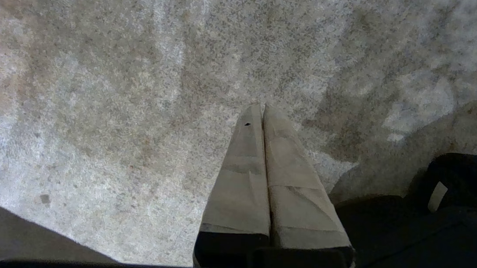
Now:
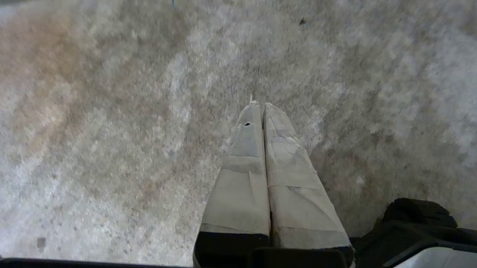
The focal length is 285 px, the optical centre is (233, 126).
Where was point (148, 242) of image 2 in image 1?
[155, 197]
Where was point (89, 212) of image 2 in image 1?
[86, 170]
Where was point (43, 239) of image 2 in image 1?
[46, 196]
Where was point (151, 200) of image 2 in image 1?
[151, 156]
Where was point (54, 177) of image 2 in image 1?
[37, 135]
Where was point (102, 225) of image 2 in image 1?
[102, 182]
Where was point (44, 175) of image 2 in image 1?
[25, 134]
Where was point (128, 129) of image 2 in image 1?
[108, 77]
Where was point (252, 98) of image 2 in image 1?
[267, 27]
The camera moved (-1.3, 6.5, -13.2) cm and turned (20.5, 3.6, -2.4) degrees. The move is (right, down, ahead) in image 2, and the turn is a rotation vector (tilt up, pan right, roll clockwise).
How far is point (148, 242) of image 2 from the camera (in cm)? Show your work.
Match in image 1: (155, 197)
Lens distortion: small
With the camera's turn undone = (155, 197) rotated by (-20.5, -3.6, 2.4) degrees = (113, 320)
Parallax in y = 320 − 242 = 78 px
Pixels from centre = 320 − 126 = 194 px
Depth = (focal length × move down − pixels from centre × move ahead) ÷ parallax = (285 × 6.5 − 194 × (-13.2)) ÷ 78 = (1852.5 − (-2560.8)) ÷ 78 = 4413.3 ÷ 78 = 56.6 cm
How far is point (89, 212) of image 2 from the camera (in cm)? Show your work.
Match in image 1: (86, 170)
Lens distortion: small
With the camera's turn undone = (86, 170) rotated by (-20.5, -3.6, 2.4) degrees = (37, 282)
Parallax in y = 282 − 212 = 70 px
Pixels from centre = 282 − 126 = 156 px
Depth = (focal length × move down − pixels from centre × move ahead) ÷ parallax = (285 × 6.5 − 156 × (-13.2)) ÷ 70 = (1852.5 − (-2059.2)) ÷ 70 = 3911.7 ÷ 70 = 55.9 cm
